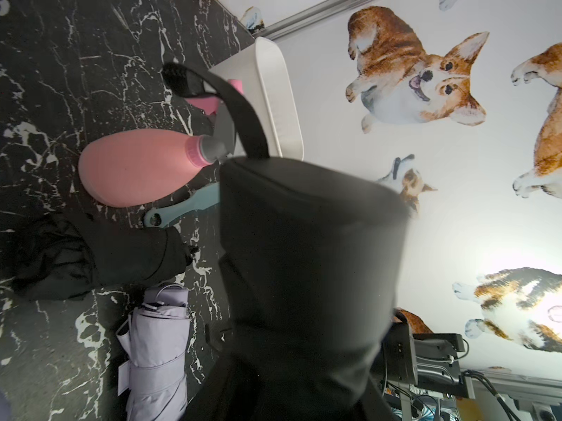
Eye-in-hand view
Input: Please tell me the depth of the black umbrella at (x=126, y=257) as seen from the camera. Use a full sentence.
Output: In camera coordinates, the black umbrella at (x=126, y=257) has a depth of 25.7 centimetres.
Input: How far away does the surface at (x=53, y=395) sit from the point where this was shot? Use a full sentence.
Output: The surface at (x=53, y=395) has a depth from the camera of 23.9 centimetres.
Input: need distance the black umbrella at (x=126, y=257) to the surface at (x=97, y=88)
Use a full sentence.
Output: The distance separating the black umbrella at (x=126, y=257) and the surface at (x=97, y=88) is roughly 20.1 centimetres.
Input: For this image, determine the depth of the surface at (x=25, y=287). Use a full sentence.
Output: Seen from the camera, the surface at (x=25, y=287) lies at a depth of 19.4 centimetres.
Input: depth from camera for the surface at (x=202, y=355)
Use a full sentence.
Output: The surface at (x=202, y=355) lies at roughly 41.2 centimetres from the camera.
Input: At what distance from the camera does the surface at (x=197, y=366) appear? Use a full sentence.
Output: The surface at (x=197, y=366) has a depth from the camera of 40.1 centimetres.
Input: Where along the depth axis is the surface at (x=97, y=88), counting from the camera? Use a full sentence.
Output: Seen from the camera, the surface at (x=97, y=88) lies at a depth of 29.6 centimetres.
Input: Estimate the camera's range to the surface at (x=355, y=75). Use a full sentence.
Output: Seen from the camera, the surface at (x=355, y=75) lies at a depth of 67.6 centimetres.
